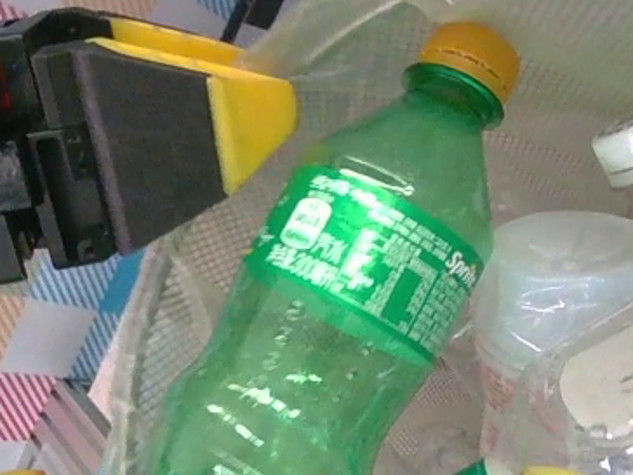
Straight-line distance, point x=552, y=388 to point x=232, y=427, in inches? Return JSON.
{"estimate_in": 3}
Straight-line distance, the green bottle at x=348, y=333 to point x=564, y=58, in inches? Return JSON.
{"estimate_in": 4}
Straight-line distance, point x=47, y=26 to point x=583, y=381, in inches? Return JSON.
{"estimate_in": 7}
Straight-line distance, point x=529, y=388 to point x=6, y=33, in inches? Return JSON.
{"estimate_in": 7}
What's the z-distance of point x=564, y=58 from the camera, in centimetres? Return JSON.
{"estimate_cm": 21}
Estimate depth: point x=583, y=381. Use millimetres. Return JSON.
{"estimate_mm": 162}
